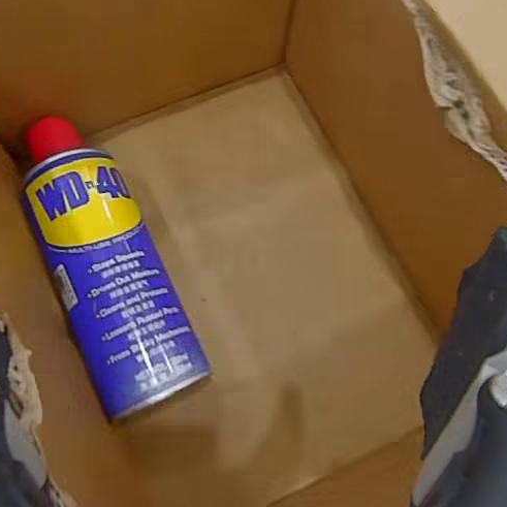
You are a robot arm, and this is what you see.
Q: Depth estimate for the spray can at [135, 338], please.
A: 0.268 m
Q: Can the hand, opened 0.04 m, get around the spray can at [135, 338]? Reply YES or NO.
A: NO
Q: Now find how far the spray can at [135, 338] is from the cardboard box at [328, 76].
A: 0.211 m
